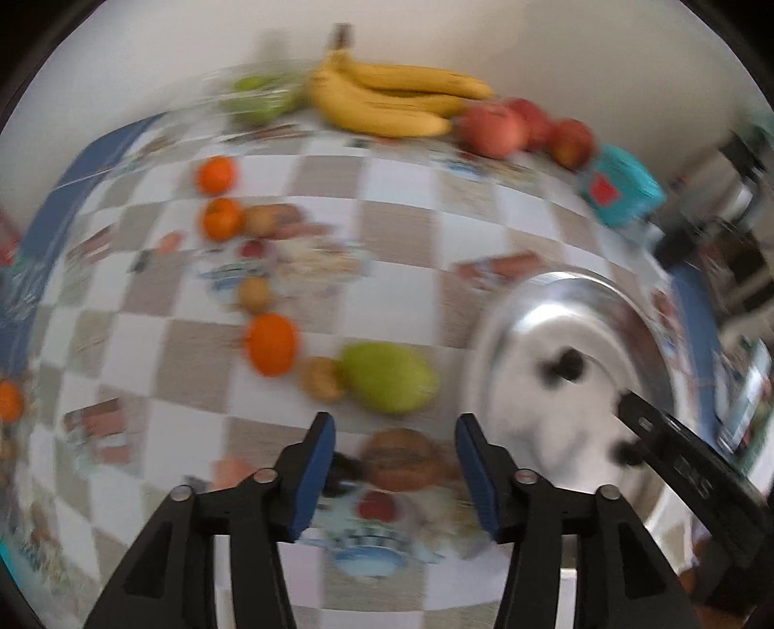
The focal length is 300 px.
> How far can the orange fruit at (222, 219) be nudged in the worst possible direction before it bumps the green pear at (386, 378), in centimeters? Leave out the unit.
13.3
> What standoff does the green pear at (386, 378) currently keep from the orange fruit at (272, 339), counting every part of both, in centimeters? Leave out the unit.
2.6
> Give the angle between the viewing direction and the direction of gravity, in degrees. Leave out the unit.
25
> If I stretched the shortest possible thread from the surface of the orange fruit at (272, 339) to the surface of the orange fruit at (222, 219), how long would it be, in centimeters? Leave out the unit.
8.9
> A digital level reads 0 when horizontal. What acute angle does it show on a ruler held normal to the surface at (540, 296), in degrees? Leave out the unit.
33
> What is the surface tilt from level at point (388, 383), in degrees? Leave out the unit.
20
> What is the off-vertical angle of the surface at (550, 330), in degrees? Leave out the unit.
82
